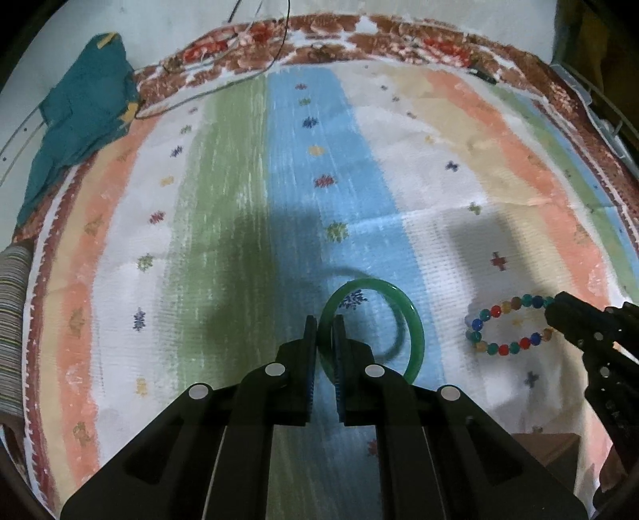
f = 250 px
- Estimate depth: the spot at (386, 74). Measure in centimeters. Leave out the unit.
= 36.1
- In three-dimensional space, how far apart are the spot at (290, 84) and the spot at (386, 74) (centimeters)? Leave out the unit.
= 19.1
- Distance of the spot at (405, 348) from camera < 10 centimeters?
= No
